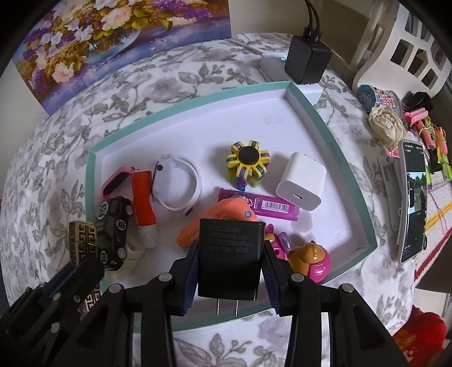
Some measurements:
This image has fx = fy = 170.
Looking at the picture, what's the actual width of the colourful spinner seen at [247, 165]?
1.4 inches.

Depth of the purple tube seen at [270, 207] from the viewer?
6.4 inches.

From the camera, how far is the orange toy seen at [233, 208]?
5.6 inches.

What's the z-distance of the black charger block seen at [306, 63] from the camera?
5.8 inches.

Give the depth of the colourful spinner seen at [247, 165] relative to the camera.
5.6 inches.

